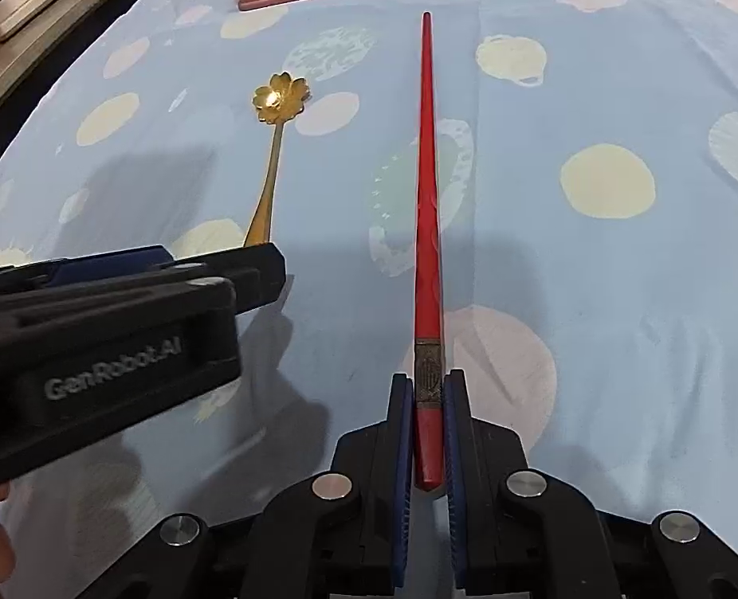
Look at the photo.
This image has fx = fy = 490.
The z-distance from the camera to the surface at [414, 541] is 11.7 centimetres.
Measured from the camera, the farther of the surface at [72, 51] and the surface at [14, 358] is the surface at [72, 51].
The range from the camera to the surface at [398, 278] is 15.9 centimetres.
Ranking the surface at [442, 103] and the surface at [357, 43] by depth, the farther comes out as the surface at [357, 43].
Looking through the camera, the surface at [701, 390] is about 11.2 centimetres away.
